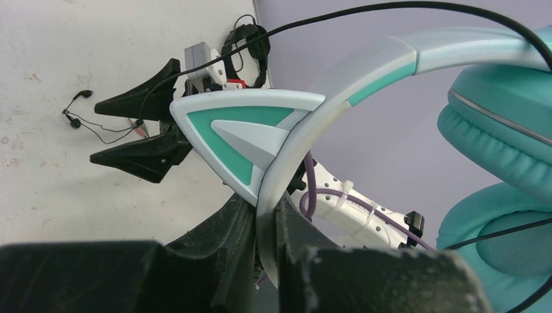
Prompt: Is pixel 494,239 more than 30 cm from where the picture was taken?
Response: no

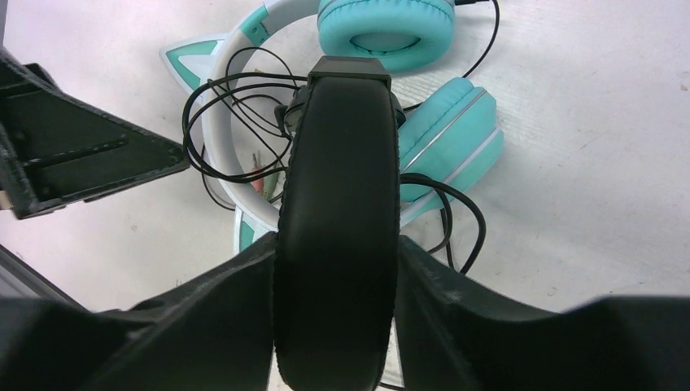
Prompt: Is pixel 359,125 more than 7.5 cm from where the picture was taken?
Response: yes

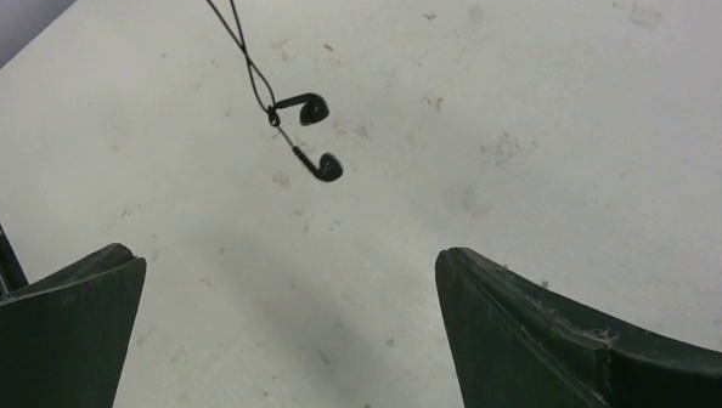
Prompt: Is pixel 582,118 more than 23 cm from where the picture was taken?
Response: yes

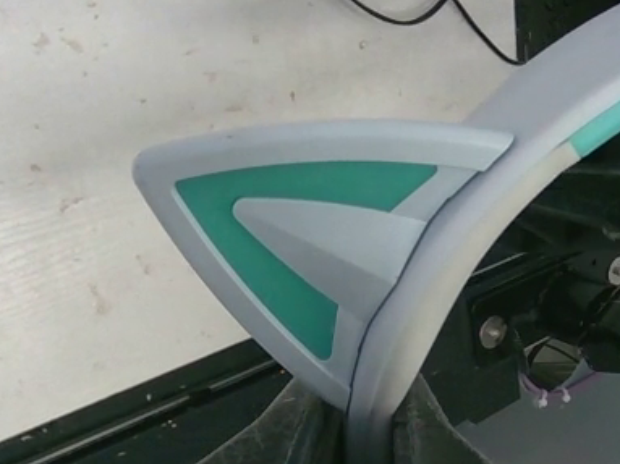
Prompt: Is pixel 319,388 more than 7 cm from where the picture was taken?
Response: yes

